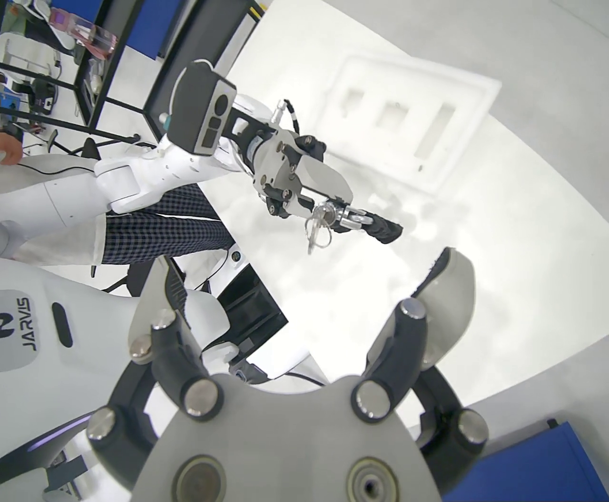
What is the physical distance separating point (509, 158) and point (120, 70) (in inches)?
120.38

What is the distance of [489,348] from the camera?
0.389 m

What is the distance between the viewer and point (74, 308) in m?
0.331

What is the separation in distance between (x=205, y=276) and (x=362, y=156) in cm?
138.7

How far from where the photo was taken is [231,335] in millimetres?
968

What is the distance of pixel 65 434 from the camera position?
0.262 metres

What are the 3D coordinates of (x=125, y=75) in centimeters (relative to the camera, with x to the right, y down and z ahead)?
(-157.3, -157.1, 197.0)

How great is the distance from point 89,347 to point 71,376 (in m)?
0.049

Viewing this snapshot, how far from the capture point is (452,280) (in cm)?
8.2

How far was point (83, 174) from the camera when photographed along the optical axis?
0.434 metres

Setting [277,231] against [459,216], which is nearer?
[459,216]

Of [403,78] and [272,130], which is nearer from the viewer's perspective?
[272,130]

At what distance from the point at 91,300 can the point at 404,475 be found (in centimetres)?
49.5

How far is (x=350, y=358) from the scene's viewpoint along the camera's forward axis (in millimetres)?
523

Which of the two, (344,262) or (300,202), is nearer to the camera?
(300,202)

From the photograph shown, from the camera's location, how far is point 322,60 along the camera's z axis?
0.507 meters

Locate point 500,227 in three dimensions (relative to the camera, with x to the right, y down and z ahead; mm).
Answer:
(358, -30, 375)

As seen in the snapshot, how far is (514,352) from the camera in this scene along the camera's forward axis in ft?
1.215

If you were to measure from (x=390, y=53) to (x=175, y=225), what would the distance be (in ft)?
2.935

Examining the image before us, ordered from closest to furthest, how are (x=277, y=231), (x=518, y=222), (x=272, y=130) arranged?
(x=272, y=130) < (x=518, y=222) < (x=277, y=231)

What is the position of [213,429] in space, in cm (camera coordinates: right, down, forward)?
(-1.9, 4.4, 5.2)

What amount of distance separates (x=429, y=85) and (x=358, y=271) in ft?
1.258

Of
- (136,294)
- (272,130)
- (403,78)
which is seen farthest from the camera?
(136,294)
